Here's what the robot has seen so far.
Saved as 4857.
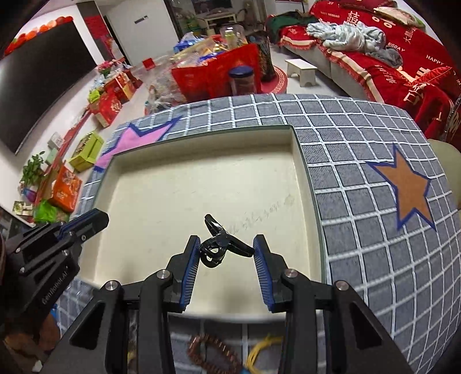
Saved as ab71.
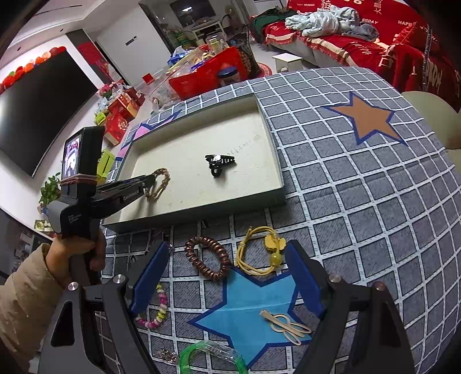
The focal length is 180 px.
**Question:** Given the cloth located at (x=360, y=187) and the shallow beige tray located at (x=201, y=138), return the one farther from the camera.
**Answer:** shallow beige tray

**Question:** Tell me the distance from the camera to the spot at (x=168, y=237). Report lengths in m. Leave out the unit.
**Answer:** 0.230

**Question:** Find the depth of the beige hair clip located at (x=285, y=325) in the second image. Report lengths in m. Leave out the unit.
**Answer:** 0.129

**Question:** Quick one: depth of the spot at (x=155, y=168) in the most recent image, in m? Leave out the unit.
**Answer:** 0.315

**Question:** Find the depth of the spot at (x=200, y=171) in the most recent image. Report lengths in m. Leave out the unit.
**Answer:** 0.263

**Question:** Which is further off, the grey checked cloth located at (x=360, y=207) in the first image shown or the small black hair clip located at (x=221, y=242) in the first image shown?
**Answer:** grey checked cloth

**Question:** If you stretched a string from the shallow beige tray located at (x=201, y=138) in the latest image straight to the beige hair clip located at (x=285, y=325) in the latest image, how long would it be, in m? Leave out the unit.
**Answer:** 0.305

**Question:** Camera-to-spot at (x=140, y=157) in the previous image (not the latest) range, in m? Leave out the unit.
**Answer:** 0.254

